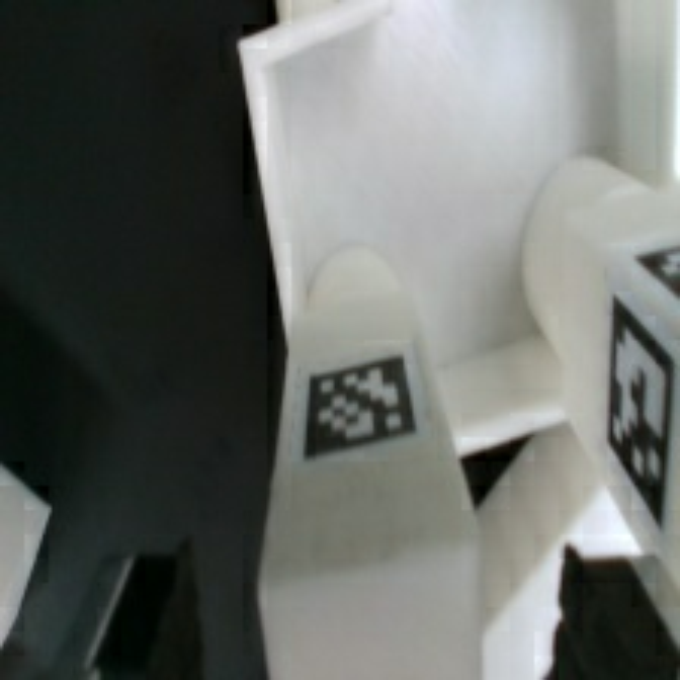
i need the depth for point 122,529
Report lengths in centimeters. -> 16.9 cm.
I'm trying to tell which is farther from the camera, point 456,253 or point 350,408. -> Point 456,253.
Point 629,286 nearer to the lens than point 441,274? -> Yes.
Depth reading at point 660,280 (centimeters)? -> 9.2 cm.
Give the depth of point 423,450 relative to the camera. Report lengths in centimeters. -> 7.8 cm.
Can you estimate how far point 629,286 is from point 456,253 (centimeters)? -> 6.0 cm.
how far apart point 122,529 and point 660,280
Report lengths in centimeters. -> 16.4 cm.
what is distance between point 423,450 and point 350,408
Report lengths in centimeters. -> 1.7 cm.
